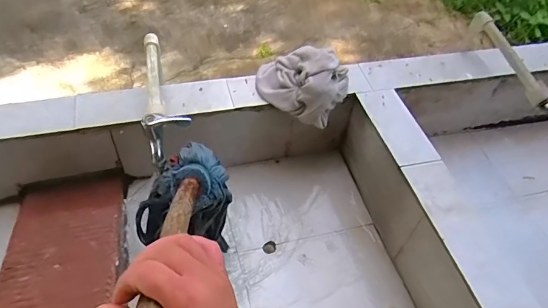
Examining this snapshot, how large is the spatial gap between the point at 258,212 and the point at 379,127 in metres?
0.30

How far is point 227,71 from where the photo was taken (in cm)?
219.4

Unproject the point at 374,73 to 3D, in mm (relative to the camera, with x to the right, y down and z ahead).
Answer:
(215, -171, 885)

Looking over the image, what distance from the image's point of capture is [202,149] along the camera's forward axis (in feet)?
1.96

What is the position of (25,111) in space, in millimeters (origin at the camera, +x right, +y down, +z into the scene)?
(-465, -80, 739)

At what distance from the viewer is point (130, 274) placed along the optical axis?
288 millimetres

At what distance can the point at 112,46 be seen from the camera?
2.25 meters

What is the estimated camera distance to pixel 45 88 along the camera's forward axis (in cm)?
195.6

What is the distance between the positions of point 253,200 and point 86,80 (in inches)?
60.35

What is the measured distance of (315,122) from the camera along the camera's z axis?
817 millimetres

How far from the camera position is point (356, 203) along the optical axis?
0.89 m

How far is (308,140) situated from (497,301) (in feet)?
1.63

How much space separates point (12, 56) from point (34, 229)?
182.1 cm

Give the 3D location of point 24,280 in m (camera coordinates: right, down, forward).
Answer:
(-0.396, 0.202, 0.619)

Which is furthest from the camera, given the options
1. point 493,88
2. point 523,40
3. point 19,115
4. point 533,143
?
point 523,40

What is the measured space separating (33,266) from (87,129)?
0.827 feet

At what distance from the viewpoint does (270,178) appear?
91.6 cm

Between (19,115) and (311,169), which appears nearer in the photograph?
(19,115)

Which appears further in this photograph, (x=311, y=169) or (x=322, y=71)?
(x=311, y=169)

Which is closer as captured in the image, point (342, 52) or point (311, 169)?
point (311, 169)

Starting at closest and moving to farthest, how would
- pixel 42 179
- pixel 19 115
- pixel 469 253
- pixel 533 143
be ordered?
1. pixel 469 253
2. pixel 19 115
3. pixel 42 179
4. pixel 533 143

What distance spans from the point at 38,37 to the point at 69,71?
41.2 centimetres

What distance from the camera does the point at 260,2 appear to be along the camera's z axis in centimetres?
258.9
